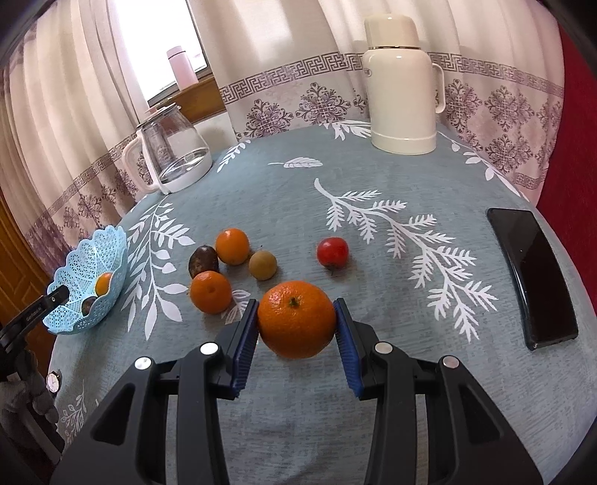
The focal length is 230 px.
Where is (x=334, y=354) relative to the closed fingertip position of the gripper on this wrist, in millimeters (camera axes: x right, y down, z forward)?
(26, 42, 22)

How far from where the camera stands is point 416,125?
29.5cm

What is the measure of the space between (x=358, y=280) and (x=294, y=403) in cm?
11.3

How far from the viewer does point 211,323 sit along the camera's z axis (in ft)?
0.644

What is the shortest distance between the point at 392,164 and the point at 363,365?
0.313 meters

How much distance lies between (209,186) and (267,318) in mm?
376

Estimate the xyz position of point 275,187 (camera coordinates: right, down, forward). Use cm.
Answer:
(-3.2, -8.8, 33.3)

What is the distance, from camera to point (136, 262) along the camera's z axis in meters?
0.307

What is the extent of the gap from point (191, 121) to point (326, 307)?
2.374ft

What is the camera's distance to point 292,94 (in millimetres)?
509

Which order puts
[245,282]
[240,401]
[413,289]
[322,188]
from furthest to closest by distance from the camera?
[322,188] → [245,282] → [413,289] → [240,401]

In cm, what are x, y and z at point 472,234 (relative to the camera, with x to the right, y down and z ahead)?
(18.2, -1.2, 18.6)

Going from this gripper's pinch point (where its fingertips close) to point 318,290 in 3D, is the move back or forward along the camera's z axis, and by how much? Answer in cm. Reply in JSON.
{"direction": "back", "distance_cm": 1.9}

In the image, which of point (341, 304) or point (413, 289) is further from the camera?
point (413, 289)

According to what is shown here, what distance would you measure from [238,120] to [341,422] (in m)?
0.636

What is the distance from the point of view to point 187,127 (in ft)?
1.398

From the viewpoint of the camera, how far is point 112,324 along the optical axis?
221 mm

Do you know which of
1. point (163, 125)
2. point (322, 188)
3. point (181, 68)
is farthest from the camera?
point (181, 68)

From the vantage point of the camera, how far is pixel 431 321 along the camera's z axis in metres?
0.146

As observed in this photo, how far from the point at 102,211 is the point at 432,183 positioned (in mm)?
1062

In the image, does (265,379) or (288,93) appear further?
(288,93)

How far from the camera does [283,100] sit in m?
0.522

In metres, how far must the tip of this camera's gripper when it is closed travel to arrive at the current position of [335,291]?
0.068

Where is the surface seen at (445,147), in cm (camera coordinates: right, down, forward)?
(26.4, -17.4, 31.6)

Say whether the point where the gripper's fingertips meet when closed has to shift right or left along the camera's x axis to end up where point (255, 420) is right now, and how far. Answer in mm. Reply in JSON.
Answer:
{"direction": "left", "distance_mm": 30}

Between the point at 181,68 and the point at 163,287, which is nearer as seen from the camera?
the point at 163,287

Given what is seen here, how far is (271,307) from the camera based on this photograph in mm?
102
